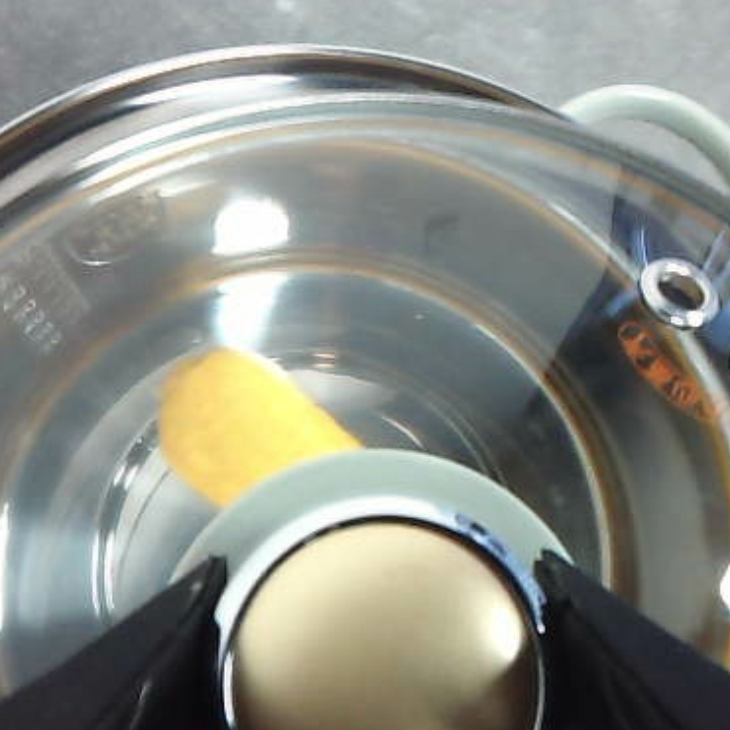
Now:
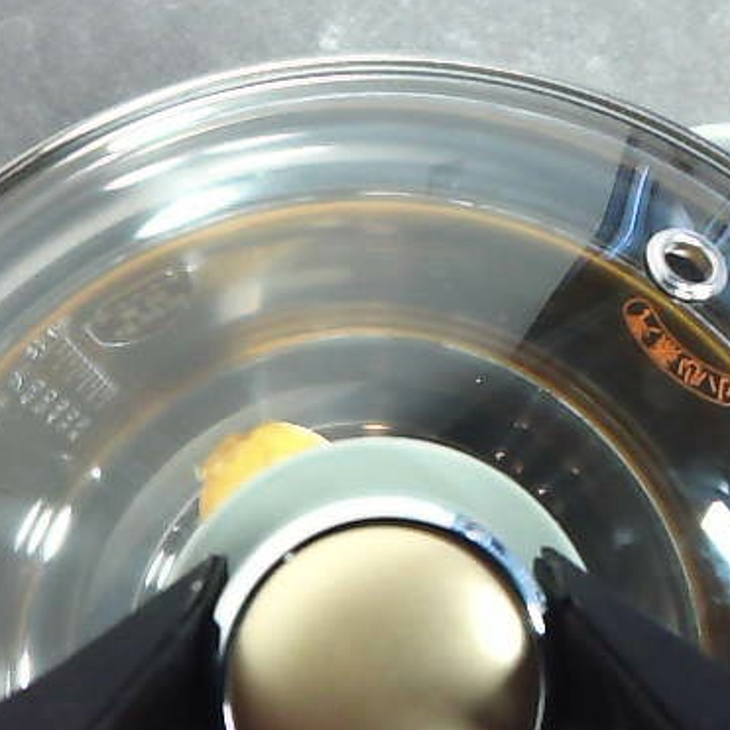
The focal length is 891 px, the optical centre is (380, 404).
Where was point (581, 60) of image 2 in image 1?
[519, 32]
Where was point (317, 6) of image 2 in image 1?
out of view
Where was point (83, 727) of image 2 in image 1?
on the gripper
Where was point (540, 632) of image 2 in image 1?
moved
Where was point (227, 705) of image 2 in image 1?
moved
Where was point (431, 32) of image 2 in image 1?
out of view
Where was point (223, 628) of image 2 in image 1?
moved
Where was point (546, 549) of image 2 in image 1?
moved
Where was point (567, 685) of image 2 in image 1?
on the gripper
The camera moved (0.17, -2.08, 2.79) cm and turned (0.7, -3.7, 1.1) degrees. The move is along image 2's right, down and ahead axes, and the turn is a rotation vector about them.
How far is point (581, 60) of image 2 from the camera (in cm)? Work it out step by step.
Match in image 1: (519, 32)
Lens distortion: small
With the camera's turn undone = (519, 32) rotated by (-0.7, 3.7, -1.1) degrees = (571, 37)
Shift in y = 37 - 60 = -23 px
Pixels from centre = 37 - 404 = -367 px
Depth = (focal length · move down - pixels from centre · move ahead) / shift = (891 · (-2.08) - (-367) · 2.79) / (-23) = (-1853.28 - (-1023.93)) / (-23) = -829.35 / (-23) = 36.1 cm
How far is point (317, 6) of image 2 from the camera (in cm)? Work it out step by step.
Match in image 1: out of view, so can't triangulate
Depth by eye ≈ 36.3 cm
